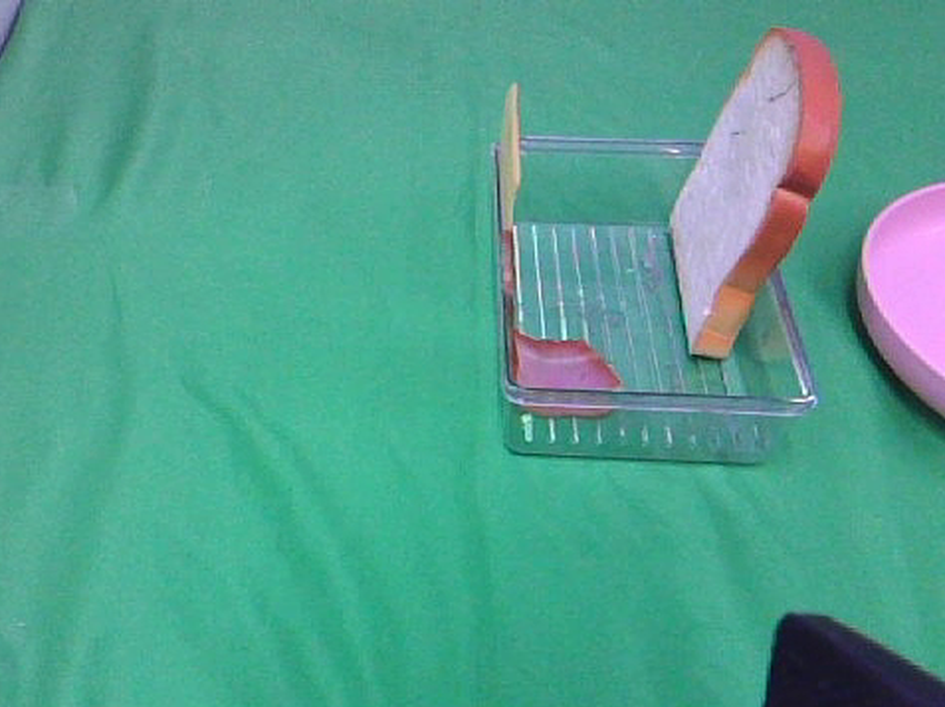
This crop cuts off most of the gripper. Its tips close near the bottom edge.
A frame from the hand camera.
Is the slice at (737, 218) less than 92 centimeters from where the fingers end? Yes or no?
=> yes
